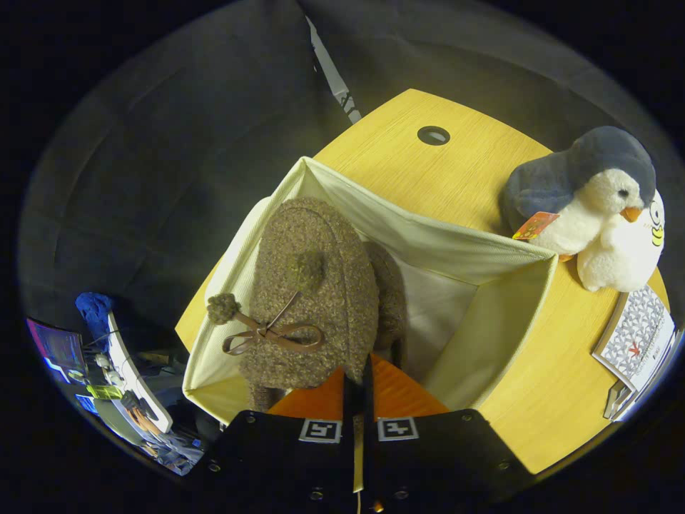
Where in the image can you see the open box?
(466,264)

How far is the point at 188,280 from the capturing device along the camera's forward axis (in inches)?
31.13

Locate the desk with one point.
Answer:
[537,407]

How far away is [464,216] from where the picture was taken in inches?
11.66

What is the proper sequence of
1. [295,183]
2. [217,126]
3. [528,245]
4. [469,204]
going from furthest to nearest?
1. [217,126]
2. [469,204]
3. [295,183]
4. [528,245]

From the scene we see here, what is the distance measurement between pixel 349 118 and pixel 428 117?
60.6 centimetres

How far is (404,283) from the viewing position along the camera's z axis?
280 mm

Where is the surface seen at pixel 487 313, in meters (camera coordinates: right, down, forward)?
(0.129, 0.058, 0.175)

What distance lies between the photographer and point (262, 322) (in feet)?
0.43

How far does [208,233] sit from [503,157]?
87.0 cm

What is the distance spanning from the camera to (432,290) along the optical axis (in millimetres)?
268

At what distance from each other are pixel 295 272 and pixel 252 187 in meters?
0.73

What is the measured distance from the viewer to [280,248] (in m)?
0.14

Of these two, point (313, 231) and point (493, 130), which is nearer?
point (313, 231)

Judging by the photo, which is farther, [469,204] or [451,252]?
[469,204]

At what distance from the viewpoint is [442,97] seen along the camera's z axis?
375mm

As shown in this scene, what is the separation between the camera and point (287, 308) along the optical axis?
12.9cm

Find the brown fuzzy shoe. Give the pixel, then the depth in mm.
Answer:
[312, 293], 128 mm

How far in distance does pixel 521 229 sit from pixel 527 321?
12.9 cm

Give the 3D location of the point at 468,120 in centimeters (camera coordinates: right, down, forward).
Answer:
(24.0, -31.7, 33.7)
